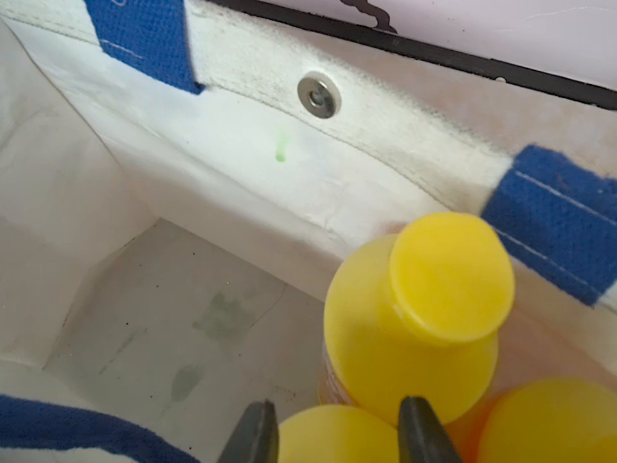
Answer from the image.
direction to move the smooth yellow cap at pixel column 452, row 271 to reach the small shiny metal snap, left or right: left
Sliding the smooth yellow cap at pixel column 452, row 271 over to the small shiny metal snap would move it in the image in this vertical direction: up.
